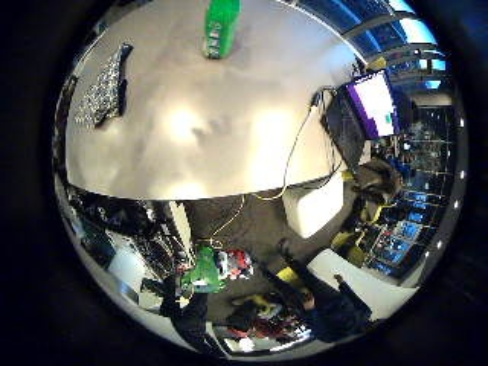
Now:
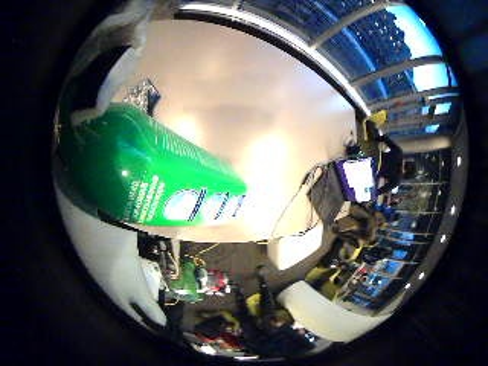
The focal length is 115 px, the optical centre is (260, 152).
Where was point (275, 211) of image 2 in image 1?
[282, 140]
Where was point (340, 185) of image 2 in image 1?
[357, 116]
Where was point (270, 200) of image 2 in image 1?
[271, 123]
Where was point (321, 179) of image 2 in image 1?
[332, 104]
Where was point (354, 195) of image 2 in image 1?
[375, 128]
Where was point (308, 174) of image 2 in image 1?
[316, 95]
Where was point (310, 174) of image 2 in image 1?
[318, 95]
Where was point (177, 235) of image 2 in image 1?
[151, 192]
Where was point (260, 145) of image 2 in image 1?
[242, 57]
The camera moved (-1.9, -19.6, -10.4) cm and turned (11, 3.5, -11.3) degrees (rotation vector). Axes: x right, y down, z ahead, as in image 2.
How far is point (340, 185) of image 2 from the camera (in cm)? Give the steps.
Same point in image 1: (357, 116)
Lens distortion: too large to triangulate
Depth by eye ≈ 62.7 cm
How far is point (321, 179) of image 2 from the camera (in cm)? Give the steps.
Same point in image 1: (332, 104)
Lens distortion: too large to triangulate
Depth by eye ≈ 53.7 cm
